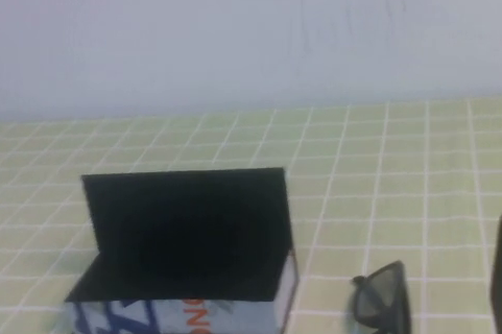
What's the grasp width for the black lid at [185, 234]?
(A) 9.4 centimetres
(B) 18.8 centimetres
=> A
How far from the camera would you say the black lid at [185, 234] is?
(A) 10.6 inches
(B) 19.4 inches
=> B
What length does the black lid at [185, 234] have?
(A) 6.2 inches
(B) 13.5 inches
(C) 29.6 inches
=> A
